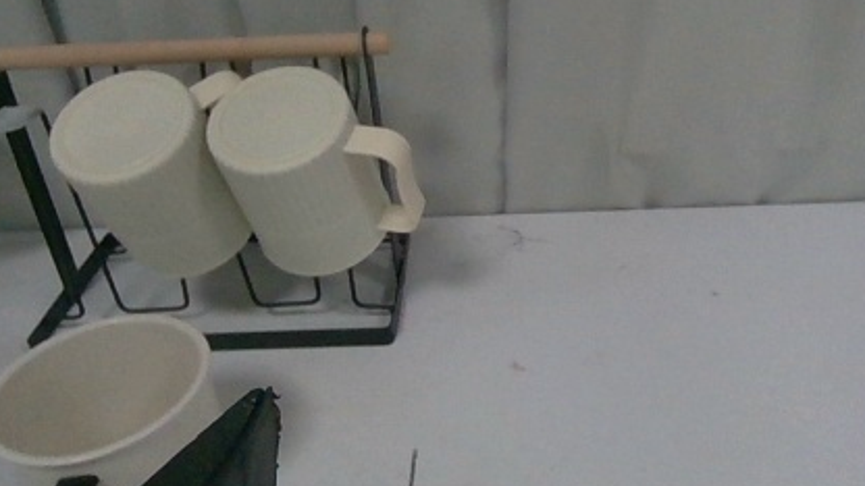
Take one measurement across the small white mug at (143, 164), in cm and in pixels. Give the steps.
Real size: about 11.4 cm
Edge pixels: (118, 76), (174, 274)
Apparent size = sqrt((174 - 118)^2 + (274 - 76)^2) = 206 px
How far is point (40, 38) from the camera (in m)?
0.54
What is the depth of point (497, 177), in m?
0.61
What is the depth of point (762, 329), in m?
0.51
